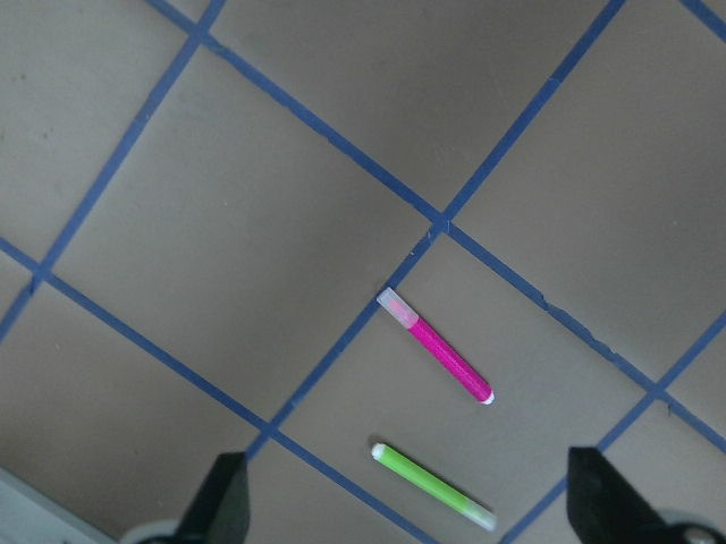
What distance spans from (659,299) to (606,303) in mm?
44

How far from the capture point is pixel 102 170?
427mm

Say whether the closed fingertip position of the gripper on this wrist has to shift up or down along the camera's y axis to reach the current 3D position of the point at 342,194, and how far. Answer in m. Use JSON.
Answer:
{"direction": "up", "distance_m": 0.121}

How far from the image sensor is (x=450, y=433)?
471mm

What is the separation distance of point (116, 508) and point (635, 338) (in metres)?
0.496

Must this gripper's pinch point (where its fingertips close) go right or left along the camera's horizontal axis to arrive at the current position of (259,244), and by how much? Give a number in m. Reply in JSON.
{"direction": "left", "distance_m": 0.100}

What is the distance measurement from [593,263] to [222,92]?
32.8cm

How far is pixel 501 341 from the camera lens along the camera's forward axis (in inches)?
17.76

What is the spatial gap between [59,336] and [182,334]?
0.108 m

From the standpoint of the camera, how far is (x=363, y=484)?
0.485m

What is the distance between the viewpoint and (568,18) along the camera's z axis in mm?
394

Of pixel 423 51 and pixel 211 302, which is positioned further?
pixel 211 302

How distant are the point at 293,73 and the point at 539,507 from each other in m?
0.436

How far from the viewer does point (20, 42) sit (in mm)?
407

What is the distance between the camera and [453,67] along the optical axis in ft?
1.323

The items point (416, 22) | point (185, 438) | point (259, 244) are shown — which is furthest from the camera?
point (185, 438)

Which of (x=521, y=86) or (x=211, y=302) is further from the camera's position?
(x=211, y=302)

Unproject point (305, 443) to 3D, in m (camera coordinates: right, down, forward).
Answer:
(-0.054, 0.155, 0.477)

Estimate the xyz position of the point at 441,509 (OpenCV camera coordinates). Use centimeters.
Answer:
(7.1, 22.0, 48.8)

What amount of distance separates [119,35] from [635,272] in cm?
45.1

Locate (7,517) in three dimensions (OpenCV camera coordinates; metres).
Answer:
(-0.335, 0.230, 0.489)

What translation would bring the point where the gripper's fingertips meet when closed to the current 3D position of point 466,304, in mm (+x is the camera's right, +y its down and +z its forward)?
(74, -30, 285)

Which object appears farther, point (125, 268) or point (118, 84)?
point (125, 268)

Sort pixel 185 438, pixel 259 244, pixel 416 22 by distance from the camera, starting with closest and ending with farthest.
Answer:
pixel 416 22 → pixel 259 244 → pixel 185 438

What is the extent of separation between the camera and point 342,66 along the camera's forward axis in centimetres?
40.5

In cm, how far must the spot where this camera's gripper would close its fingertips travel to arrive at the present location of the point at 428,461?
34.1

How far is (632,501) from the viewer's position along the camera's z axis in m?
0.114
